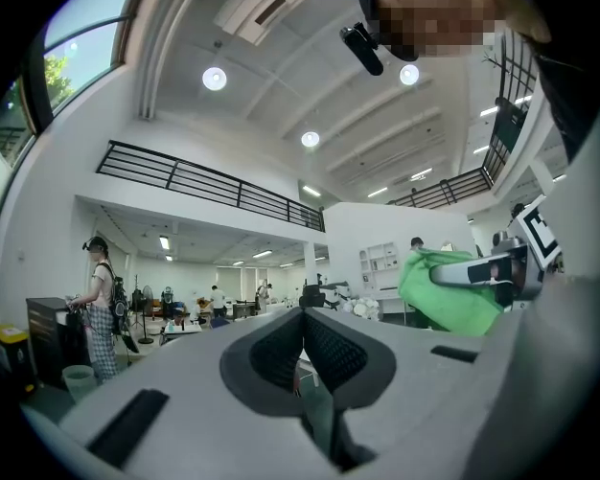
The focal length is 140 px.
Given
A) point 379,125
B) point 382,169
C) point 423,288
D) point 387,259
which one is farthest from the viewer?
point 382,169

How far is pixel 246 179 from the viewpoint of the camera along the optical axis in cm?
343.6

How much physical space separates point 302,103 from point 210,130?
8.931 feet

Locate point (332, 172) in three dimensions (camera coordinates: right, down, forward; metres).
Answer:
(1.496, -3.128, 6.293)

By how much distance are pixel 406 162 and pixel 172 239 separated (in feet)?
31.813

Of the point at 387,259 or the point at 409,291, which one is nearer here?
the point at 409,291

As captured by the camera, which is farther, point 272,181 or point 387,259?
point 272,181

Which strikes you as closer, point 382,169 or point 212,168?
point 212,168

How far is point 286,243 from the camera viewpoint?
4.955m

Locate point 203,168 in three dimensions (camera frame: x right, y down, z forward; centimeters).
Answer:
(-204.8, -152.7, 255.3)

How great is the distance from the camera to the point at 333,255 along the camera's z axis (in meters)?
4.515

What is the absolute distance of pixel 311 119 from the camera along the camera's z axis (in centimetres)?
384.5

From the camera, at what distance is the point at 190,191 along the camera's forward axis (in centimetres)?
236.0

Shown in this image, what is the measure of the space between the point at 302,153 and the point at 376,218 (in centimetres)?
371.9

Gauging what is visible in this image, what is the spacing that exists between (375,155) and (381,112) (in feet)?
6.393

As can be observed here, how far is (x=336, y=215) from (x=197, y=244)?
4609 mm

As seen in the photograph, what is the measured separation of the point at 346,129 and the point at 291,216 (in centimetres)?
365.5

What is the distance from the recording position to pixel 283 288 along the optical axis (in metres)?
7.268

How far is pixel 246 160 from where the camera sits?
3579 millimetres

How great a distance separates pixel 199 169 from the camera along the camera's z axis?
250.6 cm

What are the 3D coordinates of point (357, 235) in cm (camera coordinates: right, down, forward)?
(168.6, -13.8, 404.2)

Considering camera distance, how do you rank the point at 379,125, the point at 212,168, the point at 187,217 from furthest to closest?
the point at 379,125
the point at 212,168
the point at 187,217

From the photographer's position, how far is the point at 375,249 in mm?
3564
